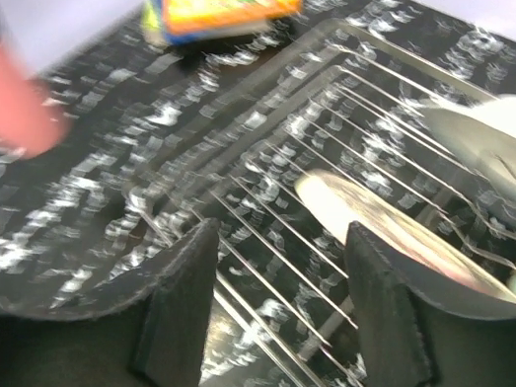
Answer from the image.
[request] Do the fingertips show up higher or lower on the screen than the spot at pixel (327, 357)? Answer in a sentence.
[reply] In the image, the fingertips appear higher than the spot at pixel (327, 357).
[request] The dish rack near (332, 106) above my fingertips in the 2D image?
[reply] Yes.
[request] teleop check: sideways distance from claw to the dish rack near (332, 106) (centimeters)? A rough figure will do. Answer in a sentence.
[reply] That's 7 centimeters right.
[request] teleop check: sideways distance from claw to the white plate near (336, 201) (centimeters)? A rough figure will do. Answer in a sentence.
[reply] That's 3 centimeters right.
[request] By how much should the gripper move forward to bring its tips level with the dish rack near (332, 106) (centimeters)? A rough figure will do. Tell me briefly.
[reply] Around 33 centimeters forward.
